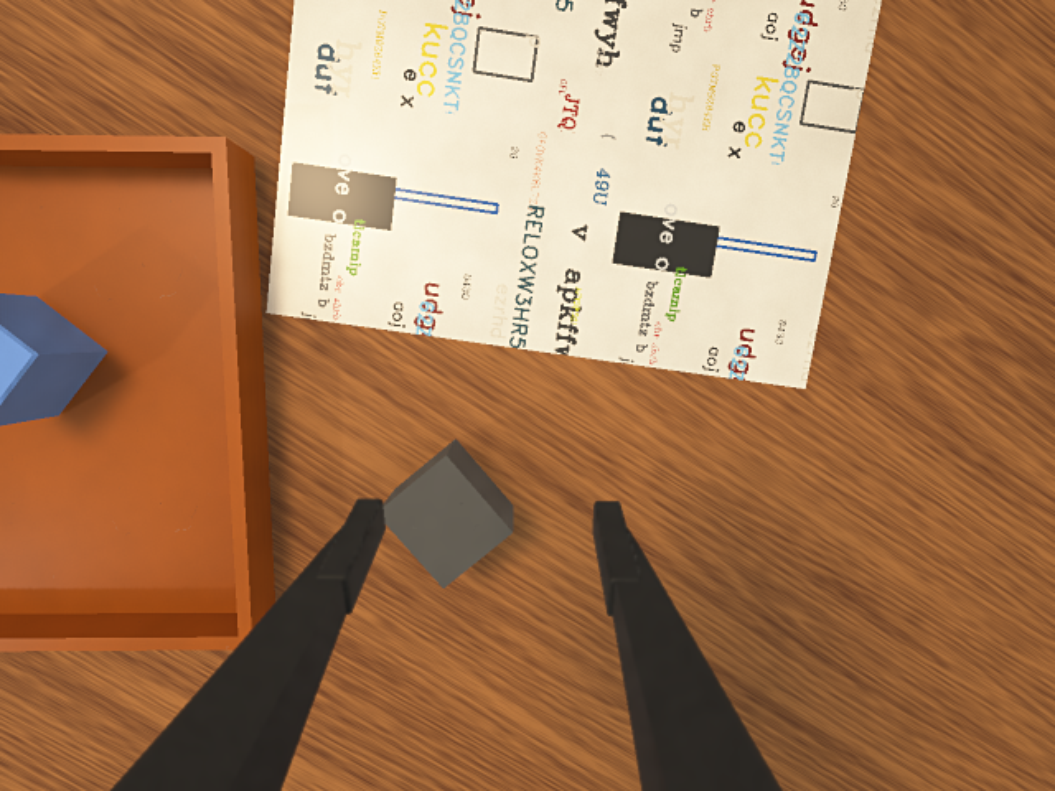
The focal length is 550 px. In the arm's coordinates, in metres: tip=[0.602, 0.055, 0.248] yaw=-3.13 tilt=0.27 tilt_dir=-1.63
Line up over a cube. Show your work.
Cube: pixel (40, 360)
Spot straight below the gripper: (502, 423)
Offset right in the image ≈ -0.211 m
Offset up in the image ≈ 0.035 m
Image right, in the arm's axes = (cos(yaw), sin(yaw)) = (cos(-3.13), sin(-3.13)) = (-1.000, -0.012)
Image up, in the arm's axes = (-sin(yaw), cos(yaw)) = (0.012, -1.000)
Move = offset right * image right + offset up * image up = -0.211 * (-1.000, -0.012) + 0.035 * (0.012, -1.000) = (0.211, -0.032) m
New position = tip + move = (0.602, 0.055) + (0.211, -0.032) = (0.813, 0.023) m
Length of the move = sqrt(0.211^2 + (-0.032)^2) = 0.213 m
Already lined up (within 0.02 m)? 0.213 >= 0.02, so no
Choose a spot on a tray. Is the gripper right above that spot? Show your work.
Tray: pixel (150, 406)
Spot straight below the gripper: (502, 423)
Offset right in the image ≈ -0.189 m
Offset up in the image ≈ 0.009 m
Image right, in the arm's axes = (cos(yaw), sin(yaw)) = (cos(-3.13), sin(-3.13)) = (-1.000, -0.012)
Image up, in the arm's axes = (-sin(yaw), cos(yaw)) = (0.012, -1.000)
Move = offset right * image right + offset up * image up = -0.189 * (-1.000, -0.012) + 0.009 * (0.012, -1.000) = (0.189, -0.007) m
New position = tip + move = (0.602, 0.055) + (0.189, -0.007) = (0.791, 0.048) m
Length of the move = sqrt(0.189^2 + (-0.007)^2) = 0.189 m
Lined up (within 0.02 m)? 0.189 >= 0.02, so no
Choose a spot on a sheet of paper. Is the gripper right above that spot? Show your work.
Sheet of paper: pixel (572, 173)
Spot straight below the gripper: (502, 423)
Offset right in the image ≈ 0.037 m
Offset up in the image ≈ 0.134 m
Image right, in the arm's axes = (cos(yaw), sin(yaw)) = (cos(-3.13), sin(-3.13)) = (-1.000, -0.012)
Image up, in the arm's axes = (-sin(yaw), cos(yaw)) = (0.012, -1.000)
Move = offset right * image right + offset up * image up = 0.037 * (-1.000, -0.012) + 0.134 * (0.012, -1.000) = (-0.035, -0.134) m
New position = tip + move = (0.602, 0.055) + (-0.035, -0.134) = (0.567, -0.079) m
Length of the move = sqrt((-0.035)^2 + (-0.134)^2) = 0.138 m
Lined up (within 0.02 m)? 0.138 >= 0.02, so no
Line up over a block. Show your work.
Block: pixel (449, 513)
Spot straight below the gripper: (502, 423)
Offset right in the image ≈ -0.024 m
Offset up in the image ≈ -0.037 m
Image right, in the arm's axes = (cos(yaw), sin(yaw)) = (cos(-3.13), sin(-3.13)) = (-1.000, -0.012)
Image up, in the arm's axes = (-sin(yaw), cos(yaw)) = (0.012, -1.000)
Move = offset right * image right + offset up * image up = -0.024 * (-1.000, -0.012) + (-0.037) * (0.012, -1.000) = (0.024, 0.037) m
New position = tip + move = (0.602, 0.055) + (0.024, 0.037) = (0.626, 0.092) m
Length of the move = sqrt(0.024^2 + 0.037^2) = 0.044 m
Already lined up (within 0.02 m)? 0.044 >= 0.02, so no
